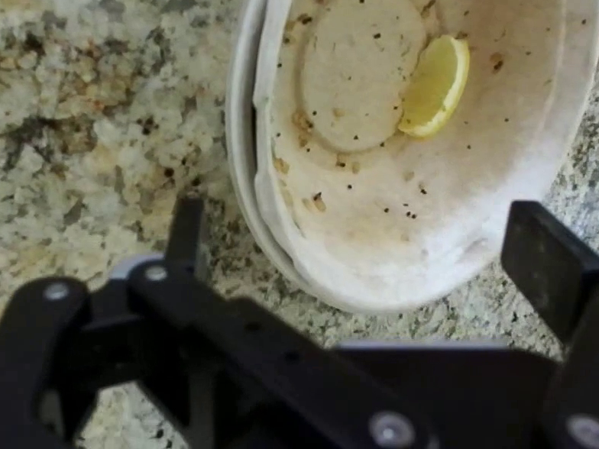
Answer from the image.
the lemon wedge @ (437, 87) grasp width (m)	0.027
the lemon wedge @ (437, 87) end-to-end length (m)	0.055
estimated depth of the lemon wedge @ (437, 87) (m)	0.296
